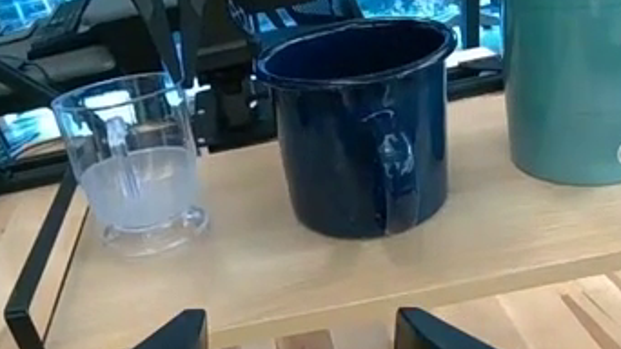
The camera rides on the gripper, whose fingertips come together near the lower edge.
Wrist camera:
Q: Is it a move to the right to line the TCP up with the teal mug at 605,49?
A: Yes
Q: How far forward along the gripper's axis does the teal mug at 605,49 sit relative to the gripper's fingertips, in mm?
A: Roughly 186 mm
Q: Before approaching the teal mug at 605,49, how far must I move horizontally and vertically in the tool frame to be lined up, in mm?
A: Right by 152 mm / up by 40 mm
